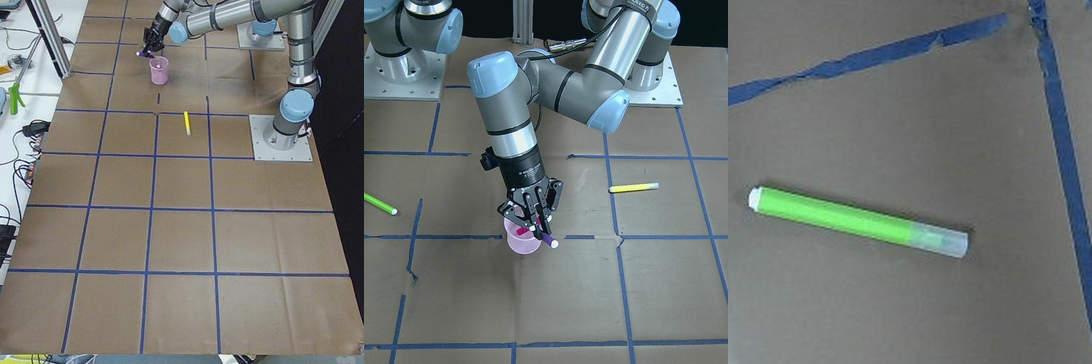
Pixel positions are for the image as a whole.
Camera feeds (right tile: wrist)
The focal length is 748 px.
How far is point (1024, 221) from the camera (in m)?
0.45
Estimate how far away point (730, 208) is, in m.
0.46
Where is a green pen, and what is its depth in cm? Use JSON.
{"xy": [859, 219], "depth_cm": 44.4}
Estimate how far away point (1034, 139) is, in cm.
44.5
